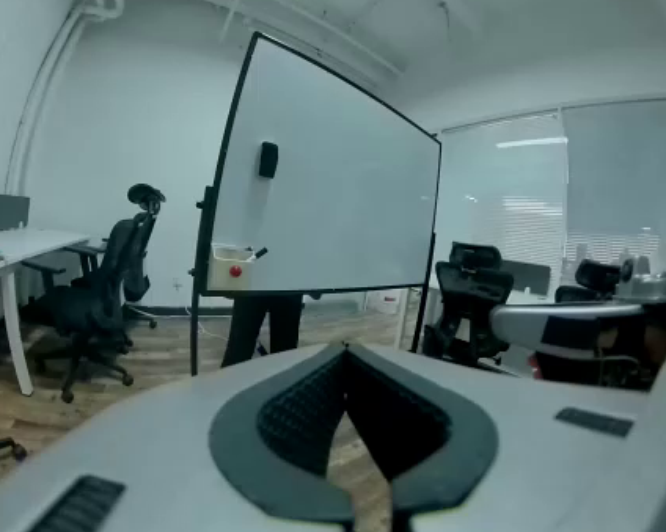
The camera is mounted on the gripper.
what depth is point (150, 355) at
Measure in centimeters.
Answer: About 154.1 centimeters from the camera.
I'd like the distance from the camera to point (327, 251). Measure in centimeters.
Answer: The depth is 92.5 centimeters.
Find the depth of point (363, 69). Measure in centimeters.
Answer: About 260.2 centimeters.
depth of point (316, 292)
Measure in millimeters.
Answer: Roughly 936 millimeters.
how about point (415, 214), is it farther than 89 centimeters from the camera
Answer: yes
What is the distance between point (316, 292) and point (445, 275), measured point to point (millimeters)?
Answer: My estimate is 1009 millimeters.
